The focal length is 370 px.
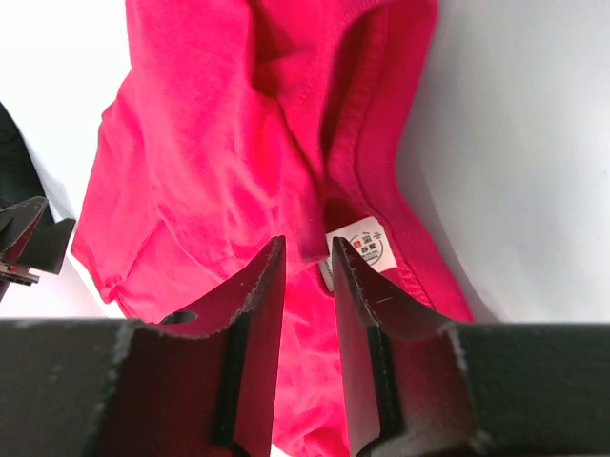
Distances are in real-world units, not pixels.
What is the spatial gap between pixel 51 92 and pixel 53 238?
18.1 cm

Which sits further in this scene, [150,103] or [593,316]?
[150,103]

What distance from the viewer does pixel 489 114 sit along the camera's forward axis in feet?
0.38

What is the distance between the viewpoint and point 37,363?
3.1cm

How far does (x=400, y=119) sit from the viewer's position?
126 mm

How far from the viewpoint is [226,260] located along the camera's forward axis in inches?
8.63

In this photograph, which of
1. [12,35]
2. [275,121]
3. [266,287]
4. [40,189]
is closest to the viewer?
[266,287]

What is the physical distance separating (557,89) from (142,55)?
16.3cm

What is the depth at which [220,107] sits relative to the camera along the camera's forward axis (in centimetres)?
16.1

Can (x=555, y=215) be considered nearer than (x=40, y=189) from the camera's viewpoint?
Yes

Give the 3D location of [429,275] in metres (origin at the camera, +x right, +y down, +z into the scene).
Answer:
(0.046, 0.025, 0.143)

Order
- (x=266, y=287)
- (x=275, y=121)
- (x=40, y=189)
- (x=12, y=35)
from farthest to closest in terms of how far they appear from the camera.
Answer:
(x=40, y=189), (x=12, y=35), (x=275, y=121), (x=266, y=287)

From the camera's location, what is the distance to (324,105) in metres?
0.13

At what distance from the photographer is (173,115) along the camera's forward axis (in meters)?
0.18

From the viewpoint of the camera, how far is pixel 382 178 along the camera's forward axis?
135mm

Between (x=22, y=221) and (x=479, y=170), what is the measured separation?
50.5 cm

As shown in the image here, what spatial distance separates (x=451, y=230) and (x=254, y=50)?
0.10m

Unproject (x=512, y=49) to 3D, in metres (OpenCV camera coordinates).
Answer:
(0.057, -0.046, 0.105)

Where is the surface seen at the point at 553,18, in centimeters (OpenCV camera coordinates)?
(6.4, -5.0, 9.7)

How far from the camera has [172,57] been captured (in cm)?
16.0

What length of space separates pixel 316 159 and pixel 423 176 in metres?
0.04

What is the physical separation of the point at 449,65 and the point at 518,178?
4.2 cm

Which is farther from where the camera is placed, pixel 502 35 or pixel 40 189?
pixel 40 189
